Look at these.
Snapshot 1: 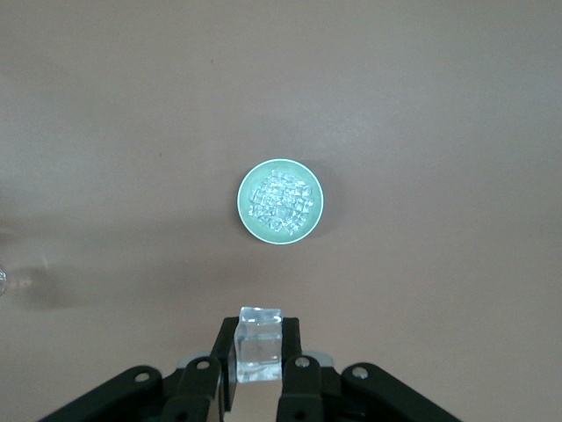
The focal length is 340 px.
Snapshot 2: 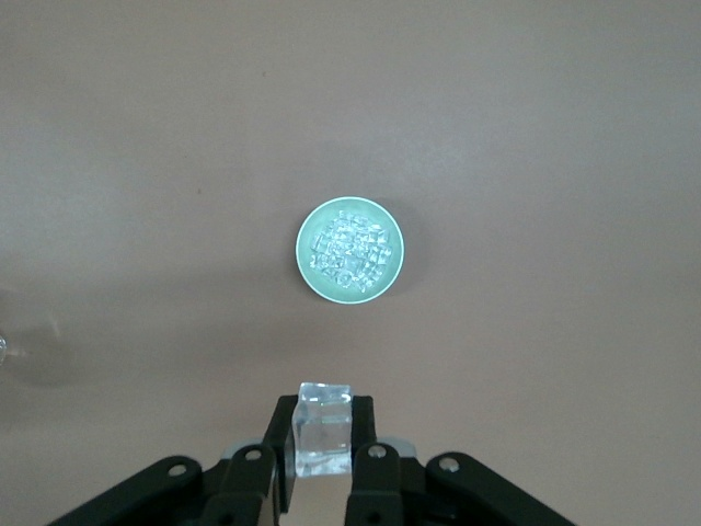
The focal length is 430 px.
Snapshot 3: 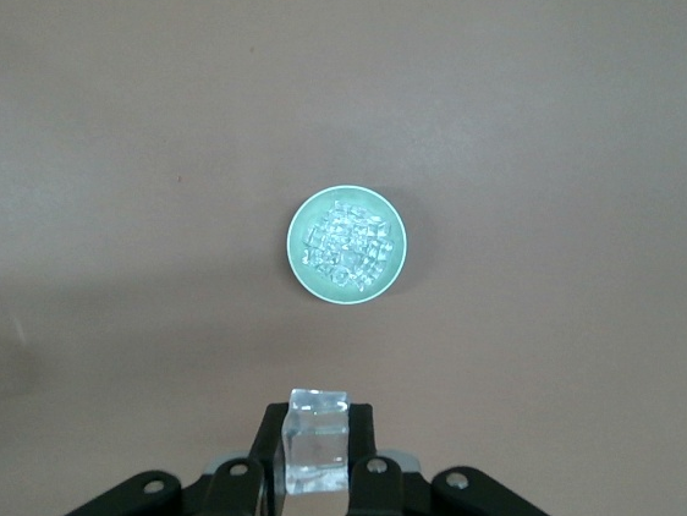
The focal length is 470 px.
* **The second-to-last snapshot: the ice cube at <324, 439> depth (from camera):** 5.3 in
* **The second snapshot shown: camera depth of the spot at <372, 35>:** 21.3 in
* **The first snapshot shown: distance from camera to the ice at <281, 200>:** 22.0 in
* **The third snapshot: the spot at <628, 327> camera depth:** 23.4 in
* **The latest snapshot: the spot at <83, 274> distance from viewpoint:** 23.3 in
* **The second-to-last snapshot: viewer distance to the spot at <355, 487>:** 3.9 in
